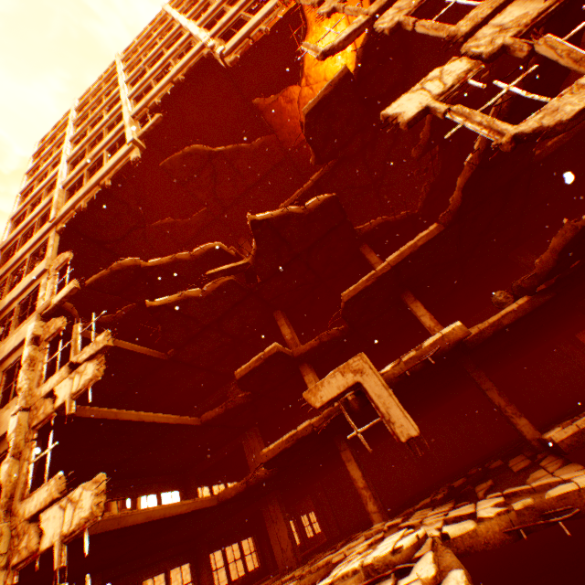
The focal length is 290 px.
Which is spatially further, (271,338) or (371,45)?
(271,338)

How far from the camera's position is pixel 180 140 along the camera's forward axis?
15.4 m

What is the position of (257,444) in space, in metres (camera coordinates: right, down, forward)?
(-1.76, 7.62, 14.65)

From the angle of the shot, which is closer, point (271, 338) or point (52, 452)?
point (52, 452)

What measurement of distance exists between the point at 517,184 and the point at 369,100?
6.16m

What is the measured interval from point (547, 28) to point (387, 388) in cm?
736

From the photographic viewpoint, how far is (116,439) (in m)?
10.5

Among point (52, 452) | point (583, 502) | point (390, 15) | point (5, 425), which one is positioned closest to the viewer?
point (583, 502)

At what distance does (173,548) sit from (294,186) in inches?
734

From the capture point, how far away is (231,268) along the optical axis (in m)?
11.6

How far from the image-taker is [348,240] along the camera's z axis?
12.7m

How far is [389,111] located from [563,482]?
788 centimetres

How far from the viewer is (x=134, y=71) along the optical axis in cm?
1730

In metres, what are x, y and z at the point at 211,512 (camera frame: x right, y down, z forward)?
(-3.11, 8.45, 11.24)

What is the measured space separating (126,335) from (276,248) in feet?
32.3

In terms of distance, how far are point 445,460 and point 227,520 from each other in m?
11.1

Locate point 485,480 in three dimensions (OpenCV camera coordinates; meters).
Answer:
(5.47, 5.31, 8.27)

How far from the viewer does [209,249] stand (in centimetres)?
1277

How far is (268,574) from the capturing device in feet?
51.2

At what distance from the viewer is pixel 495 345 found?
10812 millimetres

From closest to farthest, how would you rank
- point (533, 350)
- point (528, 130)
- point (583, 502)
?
1. point (528, 130)
2. point (583, 502)
3. point (533, 350)

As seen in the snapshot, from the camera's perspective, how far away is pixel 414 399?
11.8 metres

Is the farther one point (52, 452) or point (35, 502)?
point (52, 452)
